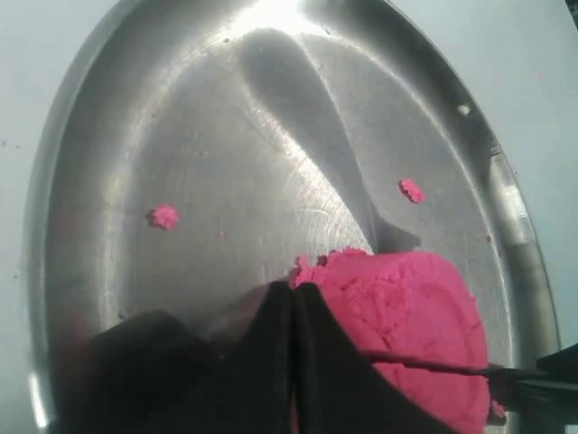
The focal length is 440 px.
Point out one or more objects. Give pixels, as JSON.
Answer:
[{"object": "dough", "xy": [412, 311]}]

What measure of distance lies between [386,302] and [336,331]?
0.171 feet

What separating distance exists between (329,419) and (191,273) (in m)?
0.075

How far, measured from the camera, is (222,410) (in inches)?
2.51

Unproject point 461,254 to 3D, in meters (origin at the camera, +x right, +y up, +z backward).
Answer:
(0.087, -0.029, -0.226)

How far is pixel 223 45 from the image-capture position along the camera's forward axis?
0.528ft

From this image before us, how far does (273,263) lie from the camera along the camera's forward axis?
147 millimetres

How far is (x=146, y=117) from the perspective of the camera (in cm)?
13.1

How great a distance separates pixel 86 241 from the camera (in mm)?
108

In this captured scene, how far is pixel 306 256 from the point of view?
0.515 ft

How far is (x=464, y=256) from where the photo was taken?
0.746 ft

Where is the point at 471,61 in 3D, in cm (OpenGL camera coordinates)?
(13.2, 9.8, -32.4)

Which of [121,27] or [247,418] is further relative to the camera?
[121,27]

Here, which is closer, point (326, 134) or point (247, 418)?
point (247, 418)

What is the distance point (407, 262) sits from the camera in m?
0.147

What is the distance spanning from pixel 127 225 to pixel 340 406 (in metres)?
0.077

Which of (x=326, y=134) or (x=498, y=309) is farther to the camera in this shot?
(x=498, y=309)

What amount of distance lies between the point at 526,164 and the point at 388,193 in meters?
0.185
